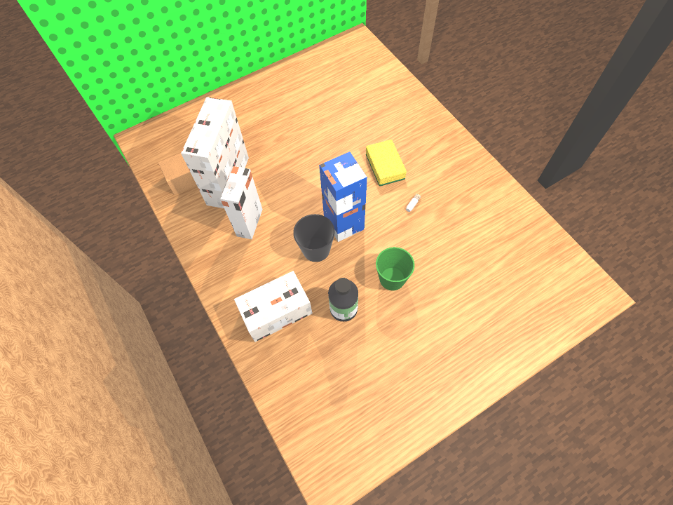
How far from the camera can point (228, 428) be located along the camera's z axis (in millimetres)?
1747

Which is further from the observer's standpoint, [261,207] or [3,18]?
[3,18]

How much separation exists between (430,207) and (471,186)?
119 mm

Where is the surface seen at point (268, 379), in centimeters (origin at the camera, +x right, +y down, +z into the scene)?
(-13.5, 25.5, 95.3)

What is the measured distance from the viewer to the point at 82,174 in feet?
7.478

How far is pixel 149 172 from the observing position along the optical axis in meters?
1.190

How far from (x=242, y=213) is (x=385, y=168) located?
1.192 ft

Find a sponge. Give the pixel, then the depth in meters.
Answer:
(385,163), 1.145 meters

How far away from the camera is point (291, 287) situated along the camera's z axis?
38.00 inches

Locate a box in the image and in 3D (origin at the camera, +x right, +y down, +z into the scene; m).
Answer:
[242, 202], at (-0.195, -0.103, 0.983)

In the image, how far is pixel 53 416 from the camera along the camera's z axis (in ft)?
2.626

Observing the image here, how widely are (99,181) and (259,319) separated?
67.32 inches

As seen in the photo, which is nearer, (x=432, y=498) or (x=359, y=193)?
(x=359, y=193)

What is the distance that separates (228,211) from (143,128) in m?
0.449

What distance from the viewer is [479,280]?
103.8cm

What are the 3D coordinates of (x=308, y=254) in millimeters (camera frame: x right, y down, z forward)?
(-61, 5, 1026)

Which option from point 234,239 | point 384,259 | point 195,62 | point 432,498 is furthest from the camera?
point 432,498

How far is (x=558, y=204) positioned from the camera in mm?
2141

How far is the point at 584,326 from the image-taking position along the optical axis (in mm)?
986
